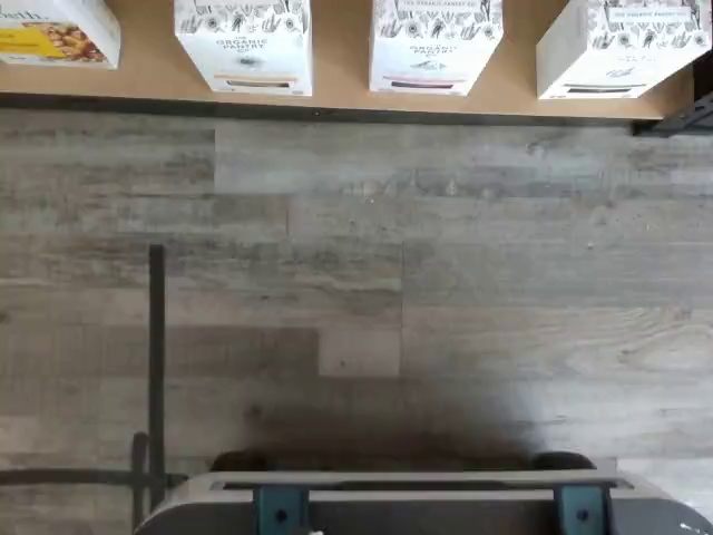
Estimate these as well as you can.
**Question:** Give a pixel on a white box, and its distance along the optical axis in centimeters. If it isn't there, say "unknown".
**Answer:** 243,45, 65.3 centimeters

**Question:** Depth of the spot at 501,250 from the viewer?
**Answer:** Close to 88.1 centimeters.

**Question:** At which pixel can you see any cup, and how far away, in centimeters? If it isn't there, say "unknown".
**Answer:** unknown

